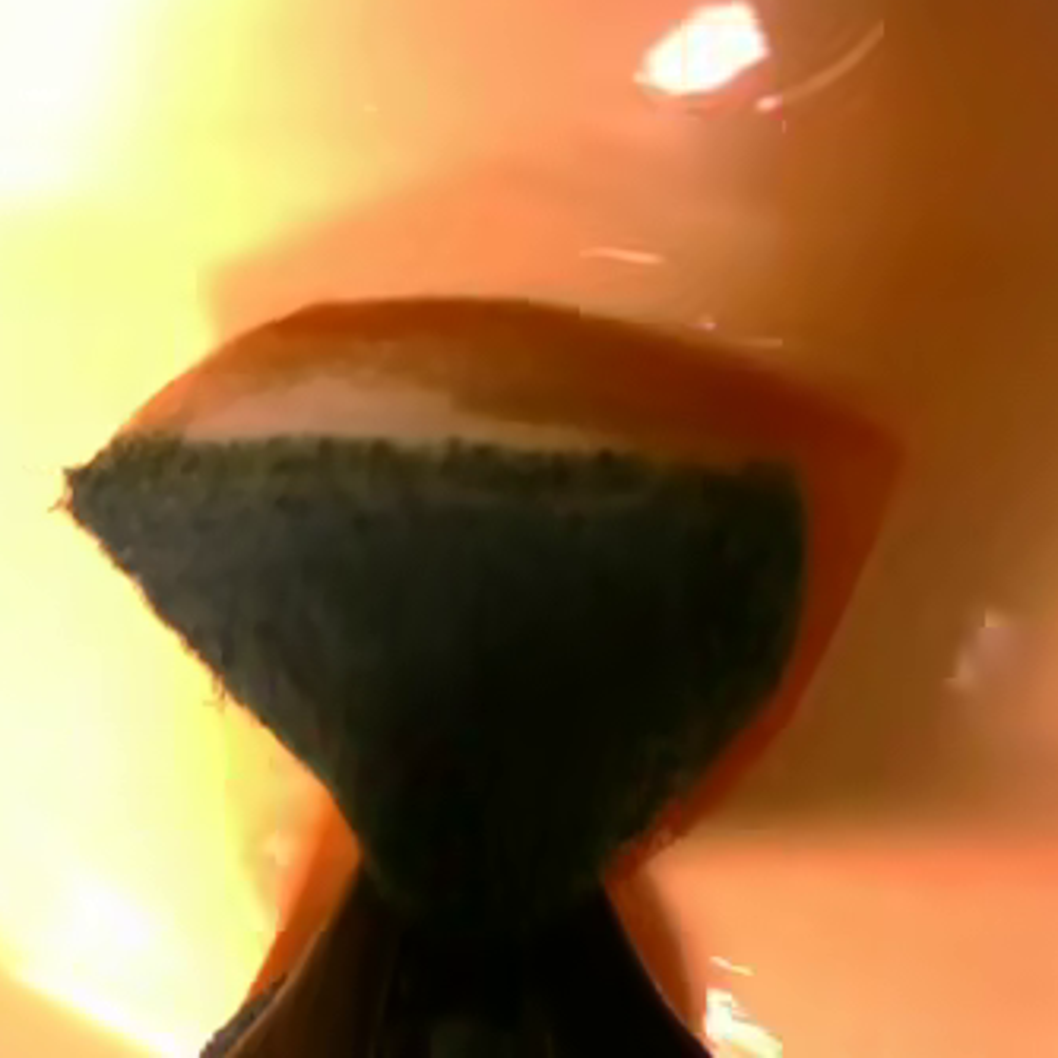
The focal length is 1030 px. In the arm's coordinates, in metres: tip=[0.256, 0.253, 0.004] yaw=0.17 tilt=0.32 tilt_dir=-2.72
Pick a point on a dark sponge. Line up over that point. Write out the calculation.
Dark sponge: pixel (489, 616)
Where the gripper would land: (510, 757)
Gap right in the image ≈ 0.002 m
Gap up in the image ≈ 0.029 m
Image right, in the arm's axes = (cos(yaw), sin(yaw)) = (cos(0.17), sin(0.17)) = (0.986, 0.169)
Image up, in the arm's axes = (-sin(yaw), cos(yaw)) = (-0.169, 0.986)
Move = gap right × image right + gap up × image up = 0.002 × (0.986, 0.169) + 0.029 × (-0.169, 0.986) = (-0.003, 0.029) m
Target = tip + move = (0.256, 0.253) + (-0.003, 0.029) = (0.253, 0.282) m
Distance to move = √((-0.003)² + 0.029²) = 0.029 m
Lined up before moving (within 0.02 m)? 0.029 ≥ 0.02, so no
